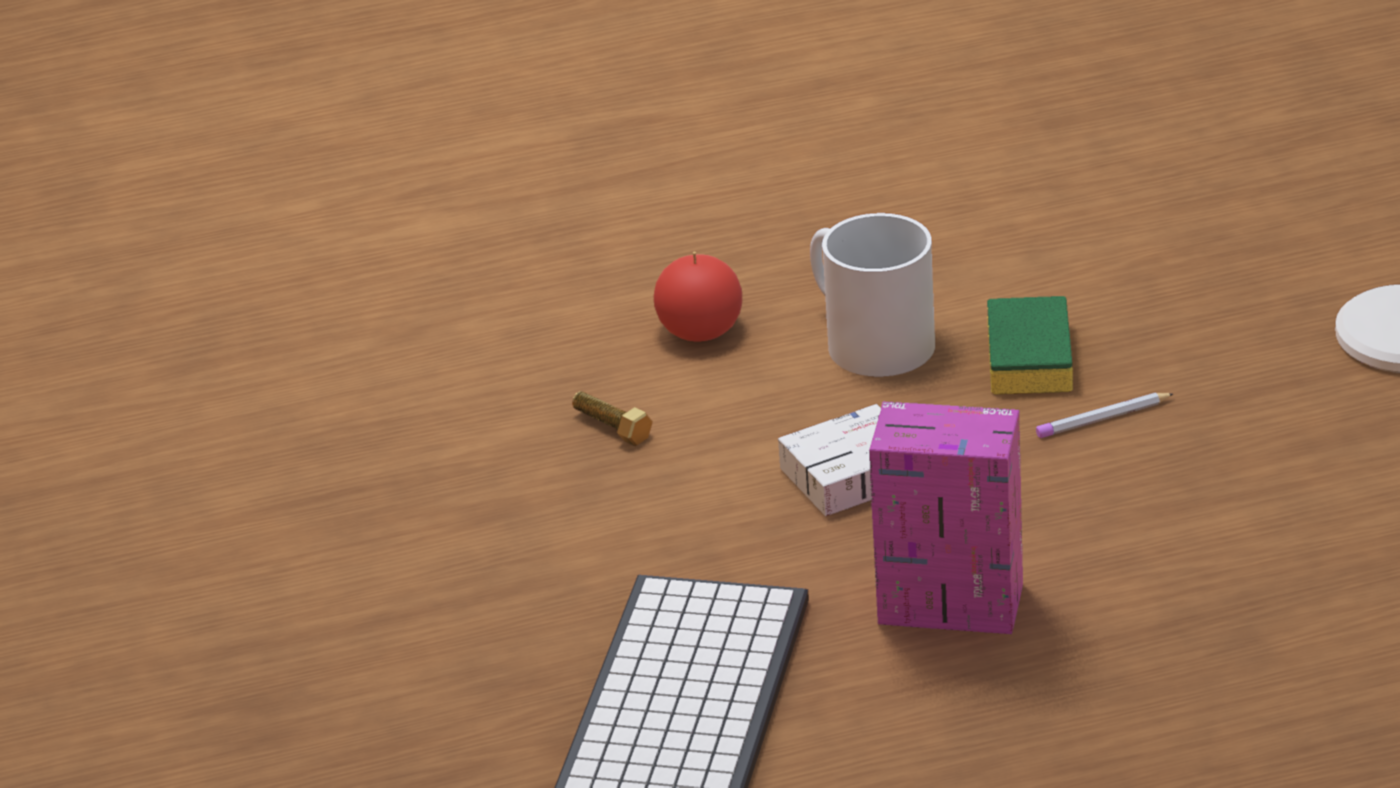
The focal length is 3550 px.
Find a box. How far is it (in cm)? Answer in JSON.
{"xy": [832, 460], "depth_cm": 272.3}
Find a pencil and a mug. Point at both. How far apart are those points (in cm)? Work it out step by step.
Pencil: at (1100, 414), depth ≈ 278.8 cm
Mug: at (876, 293), depth ≈ 282.2 cm
Difference across the image ≈ 19.9 cm
Depth difference = 282.2 − 278.8 = 3.4 cm
Straight-line distance = √(difference across the image² + depth difference²) = √(19.9² + 3.4²) = 20.2 cm
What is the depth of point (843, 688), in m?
2.541
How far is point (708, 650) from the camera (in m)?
2.560
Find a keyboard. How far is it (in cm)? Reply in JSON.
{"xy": [686, 686], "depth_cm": 252.8}
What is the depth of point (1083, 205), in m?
3.061
